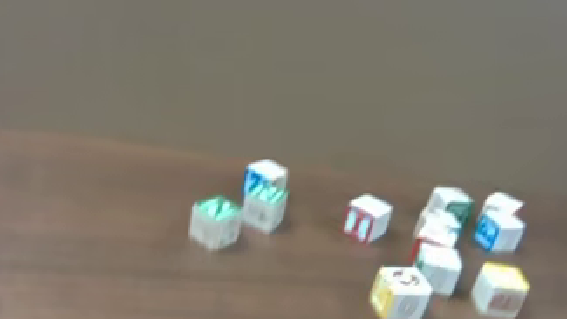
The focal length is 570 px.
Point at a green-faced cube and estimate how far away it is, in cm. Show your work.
Location: (266, 203)
Endpoints: (254, 227), (275, 185)
Span in the image = √((275 − 254)² + (227 − 185)²) = 47 px
Actual span ≈ 4.1 cm
Distance from the camera = focal length × actual span ÷ span in the image = 570 × 4.1 ÷ 47 = 49.7 cm
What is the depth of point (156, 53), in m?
0.57
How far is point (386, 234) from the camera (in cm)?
53.1
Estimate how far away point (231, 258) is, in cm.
45.1
